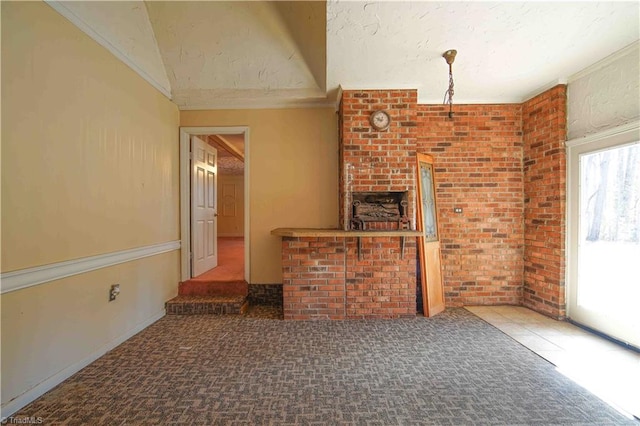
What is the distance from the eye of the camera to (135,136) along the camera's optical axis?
2.68 meters

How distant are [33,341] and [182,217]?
198 cm

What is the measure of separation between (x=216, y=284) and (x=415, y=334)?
8.33 ft

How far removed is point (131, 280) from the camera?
2605 millimetres

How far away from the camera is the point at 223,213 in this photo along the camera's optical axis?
9422 mm

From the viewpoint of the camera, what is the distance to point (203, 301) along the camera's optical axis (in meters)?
3.16

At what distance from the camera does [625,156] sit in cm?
239

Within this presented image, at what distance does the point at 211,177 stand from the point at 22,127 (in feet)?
8.23

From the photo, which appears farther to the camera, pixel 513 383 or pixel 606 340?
pixel 606 340

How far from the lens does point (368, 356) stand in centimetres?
220

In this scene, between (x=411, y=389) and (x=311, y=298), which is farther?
(x=311, y=298)

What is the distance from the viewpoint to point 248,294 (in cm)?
345

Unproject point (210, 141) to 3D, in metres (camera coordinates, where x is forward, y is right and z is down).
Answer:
(4.73, -2.05, -1.34)

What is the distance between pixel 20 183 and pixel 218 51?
7.57ft

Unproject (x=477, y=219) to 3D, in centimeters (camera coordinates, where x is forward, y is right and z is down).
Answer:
(339, 212, 9)

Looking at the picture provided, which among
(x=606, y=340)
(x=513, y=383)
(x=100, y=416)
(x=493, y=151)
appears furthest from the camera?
(x=493, y=151)

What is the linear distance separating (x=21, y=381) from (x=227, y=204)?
8.11 meters

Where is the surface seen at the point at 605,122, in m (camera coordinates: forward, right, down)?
(2.52, 2.85, -0.90)

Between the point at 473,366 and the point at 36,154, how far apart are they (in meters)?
3.61

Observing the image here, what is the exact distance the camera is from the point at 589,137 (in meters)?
2.63

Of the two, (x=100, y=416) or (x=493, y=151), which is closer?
(x=100, y=416)

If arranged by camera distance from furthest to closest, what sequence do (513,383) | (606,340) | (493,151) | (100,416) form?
(493,151) > (606,340) > (513,383) > (100,416)

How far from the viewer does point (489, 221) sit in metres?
3.39
